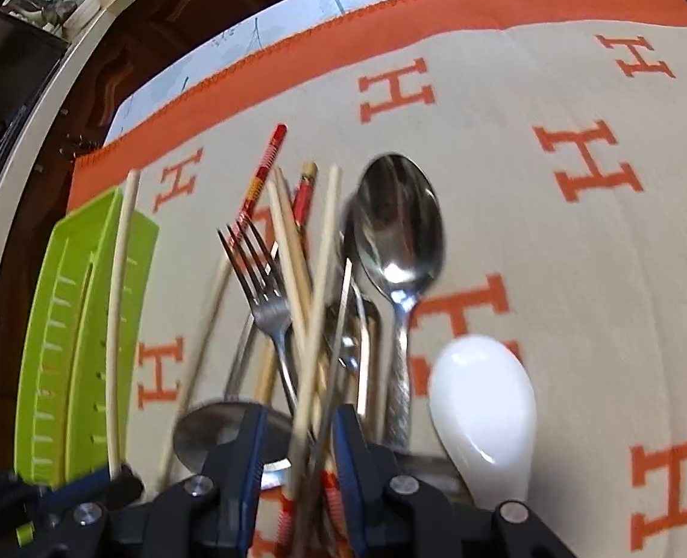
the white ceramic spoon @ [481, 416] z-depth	5 inches
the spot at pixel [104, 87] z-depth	22 inches
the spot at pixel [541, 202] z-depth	6 inches
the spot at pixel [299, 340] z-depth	6 inches
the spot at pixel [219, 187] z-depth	9 inches
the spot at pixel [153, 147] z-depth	12 inches
